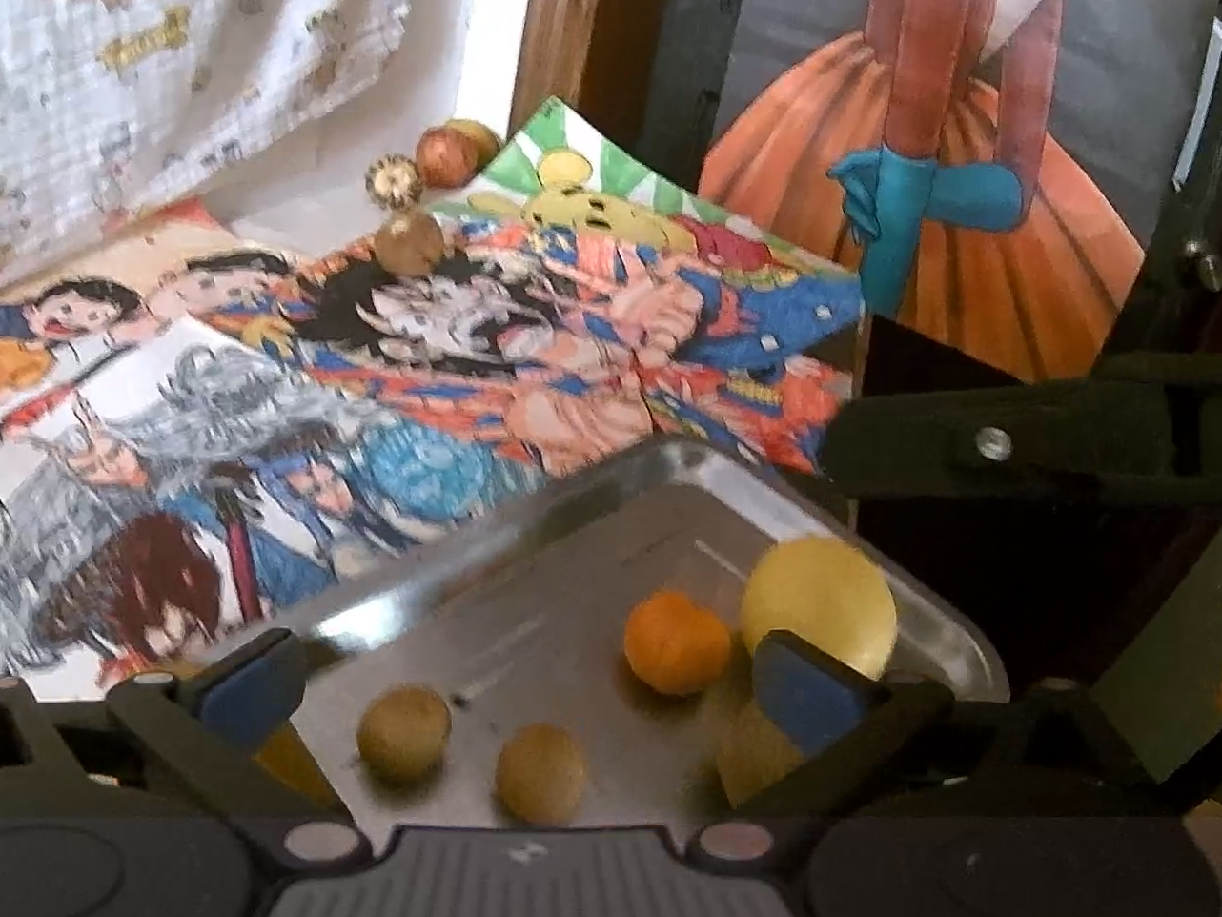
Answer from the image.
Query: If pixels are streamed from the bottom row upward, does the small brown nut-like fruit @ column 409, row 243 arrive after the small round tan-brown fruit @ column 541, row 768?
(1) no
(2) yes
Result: 2
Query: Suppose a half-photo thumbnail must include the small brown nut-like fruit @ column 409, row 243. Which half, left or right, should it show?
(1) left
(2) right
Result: 1
